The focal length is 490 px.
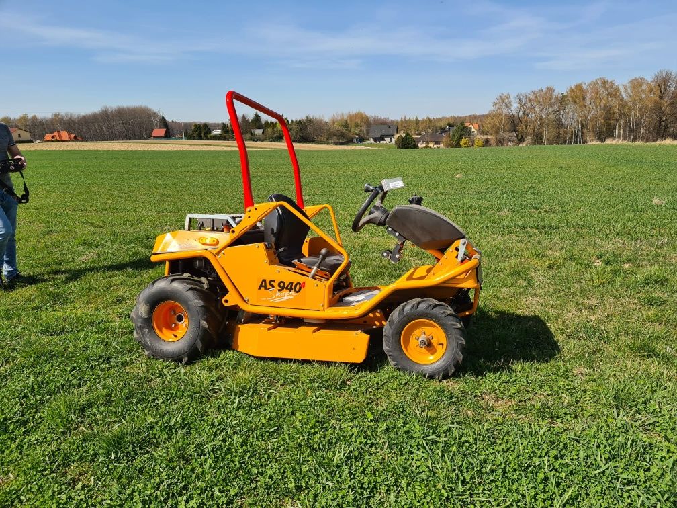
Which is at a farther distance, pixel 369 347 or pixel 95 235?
pixel 95 235

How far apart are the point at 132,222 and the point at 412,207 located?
923 centimetres

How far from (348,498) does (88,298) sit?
16.4 feet

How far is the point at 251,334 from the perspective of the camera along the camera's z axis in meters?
4.60

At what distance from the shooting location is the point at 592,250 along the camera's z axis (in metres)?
8.04

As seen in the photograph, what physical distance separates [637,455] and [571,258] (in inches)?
197

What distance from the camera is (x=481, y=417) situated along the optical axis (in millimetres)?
3652

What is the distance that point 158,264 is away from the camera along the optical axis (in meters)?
8.02

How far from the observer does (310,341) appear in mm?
4473

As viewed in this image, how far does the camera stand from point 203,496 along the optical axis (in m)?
2.93

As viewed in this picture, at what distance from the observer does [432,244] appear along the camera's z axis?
4508 mm

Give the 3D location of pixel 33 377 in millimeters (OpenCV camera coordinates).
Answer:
(-2662, 1081, 4266)

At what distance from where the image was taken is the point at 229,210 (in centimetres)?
1342

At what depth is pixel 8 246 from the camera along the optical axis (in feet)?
23.3

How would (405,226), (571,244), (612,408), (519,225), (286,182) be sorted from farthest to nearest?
(286,182) → (519,225) → (571,244) → (405,226) → (612,408)

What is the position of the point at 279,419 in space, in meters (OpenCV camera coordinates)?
(-0.44, 1.24, 3.67)

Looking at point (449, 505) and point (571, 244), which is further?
point (571, 244)

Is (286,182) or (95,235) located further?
(286,182)

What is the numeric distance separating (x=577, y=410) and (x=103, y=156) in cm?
5240

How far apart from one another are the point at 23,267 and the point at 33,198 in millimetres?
9765

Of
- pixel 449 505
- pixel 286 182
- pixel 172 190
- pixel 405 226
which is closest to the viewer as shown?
pixel 449 505

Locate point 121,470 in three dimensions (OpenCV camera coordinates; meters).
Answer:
(-1.40, 1.39, 3.15)

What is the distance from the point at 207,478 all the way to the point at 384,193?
9.10 ft
